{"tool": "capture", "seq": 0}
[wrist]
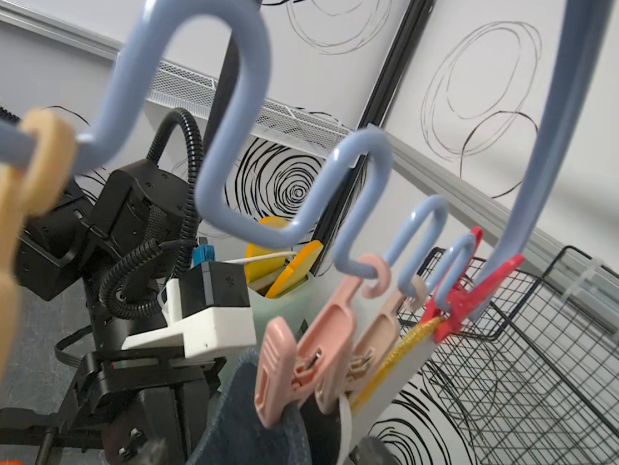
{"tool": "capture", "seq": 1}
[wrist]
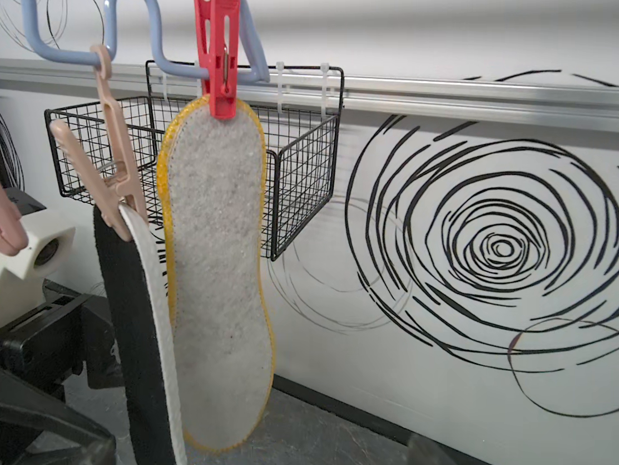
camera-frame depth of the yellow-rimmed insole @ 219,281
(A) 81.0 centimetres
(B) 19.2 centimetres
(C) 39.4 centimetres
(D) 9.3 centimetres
(B)
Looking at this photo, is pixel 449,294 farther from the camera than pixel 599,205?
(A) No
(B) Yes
(B)
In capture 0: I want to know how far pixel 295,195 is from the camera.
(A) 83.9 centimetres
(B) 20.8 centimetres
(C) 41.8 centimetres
(A)
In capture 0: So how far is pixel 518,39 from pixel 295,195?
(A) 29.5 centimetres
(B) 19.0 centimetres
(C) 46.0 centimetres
(C)
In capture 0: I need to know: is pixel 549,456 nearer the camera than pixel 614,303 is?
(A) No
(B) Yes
(A)
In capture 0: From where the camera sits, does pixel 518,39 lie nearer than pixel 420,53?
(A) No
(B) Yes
(B)
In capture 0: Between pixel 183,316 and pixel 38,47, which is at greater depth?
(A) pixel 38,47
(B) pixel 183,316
(A)
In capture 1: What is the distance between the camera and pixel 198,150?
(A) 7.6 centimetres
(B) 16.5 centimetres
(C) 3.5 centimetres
(B)
